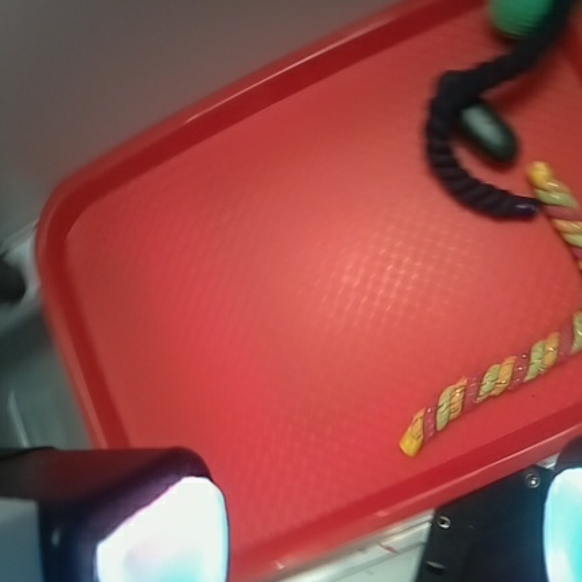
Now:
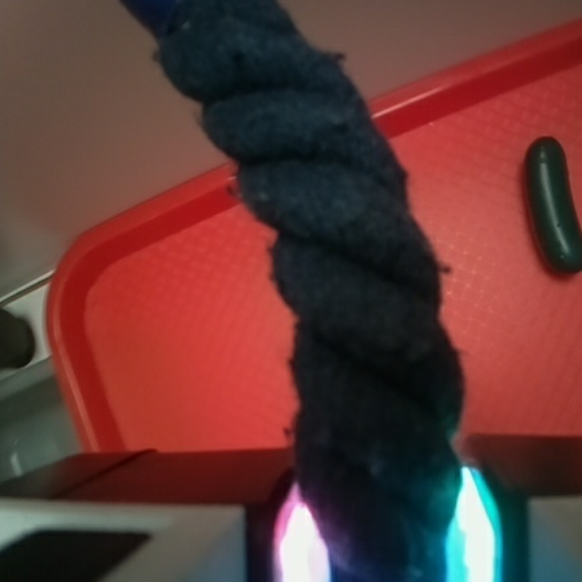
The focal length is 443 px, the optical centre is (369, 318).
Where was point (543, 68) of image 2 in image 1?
[433, 16]
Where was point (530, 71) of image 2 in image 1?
[422, 19]
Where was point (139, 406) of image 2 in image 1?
[113, 320]
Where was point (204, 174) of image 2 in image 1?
[159, 124]
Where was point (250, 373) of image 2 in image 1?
[203, 285]
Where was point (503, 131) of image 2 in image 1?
[402, 70]
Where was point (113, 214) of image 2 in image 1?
[88, 164]
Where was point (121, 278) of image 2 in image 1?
[96, 217]
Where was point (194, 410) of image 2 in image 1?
[158, 319]
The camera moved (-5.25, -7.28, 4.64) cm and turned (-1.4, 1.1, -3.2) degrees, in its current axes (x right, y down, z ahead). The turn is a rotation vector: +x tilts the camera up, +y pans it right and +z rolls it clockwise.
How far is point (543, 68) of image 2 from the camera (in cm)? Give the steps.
Same point in image 1: (433, 16)
Lens distortion: too large to triangulate
Estimated depth ≈ 25.7 cm
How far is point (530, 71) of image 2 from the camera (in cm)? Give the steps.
Same point in image 1: (422, 19)
Lens distortion: too large to triangulate
Estimated depth ≈ 25.7 cm
